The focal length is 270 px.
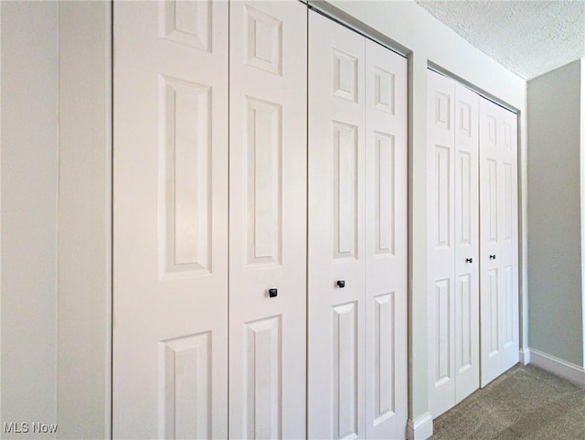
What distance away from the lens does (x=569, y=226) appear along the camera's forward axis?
2098 millimetres

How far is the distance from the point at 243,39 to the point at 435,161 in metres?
1.27

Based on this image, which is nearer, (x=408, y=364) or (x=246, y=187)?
(x=246, y=187)

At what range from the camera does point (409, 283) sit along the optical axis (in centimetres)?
149

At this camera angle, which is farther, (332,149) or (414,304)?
(414,304)

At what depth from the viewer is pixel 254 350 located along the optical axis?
3.41ft

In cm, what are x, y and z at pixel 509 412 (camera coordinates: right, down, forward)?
(138, 122, 174)

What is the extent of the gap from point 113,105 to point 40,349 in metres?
0.75

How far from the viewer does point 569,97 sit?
6.88 feet

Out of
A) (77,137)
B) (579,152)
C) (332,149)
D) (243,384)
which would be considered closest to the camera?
(77,137)

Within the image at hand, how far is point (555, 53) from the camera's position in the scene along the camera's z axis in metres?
1.94

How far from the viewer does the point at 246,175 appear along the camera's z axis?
3.34 ft

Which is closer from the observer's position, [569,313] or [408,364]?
[408,364]

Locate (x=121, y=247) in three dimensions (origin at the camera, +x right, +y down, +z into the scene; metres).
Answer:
(-0.51, 0.08, 0.81)

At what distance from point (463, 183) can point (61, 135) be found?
2.10 m

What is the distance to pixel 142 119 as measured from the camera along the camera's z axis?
84cm

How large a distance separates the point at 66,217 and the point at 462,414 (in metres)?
2.30

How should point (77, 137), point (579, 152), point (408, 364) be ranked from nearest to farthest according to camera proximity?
point (77, 137) < point (408, 364) < point (579, 152)

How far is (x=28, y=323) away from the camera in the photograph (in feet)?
2.60

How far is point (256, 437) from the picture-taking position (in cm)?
104

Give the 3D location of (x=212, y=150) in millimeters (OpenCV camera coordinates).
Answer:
(-277, -241, 949)

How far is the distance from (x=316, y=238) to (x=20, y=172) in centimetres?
99

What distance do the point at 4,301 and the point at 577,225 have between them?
3.22 meters
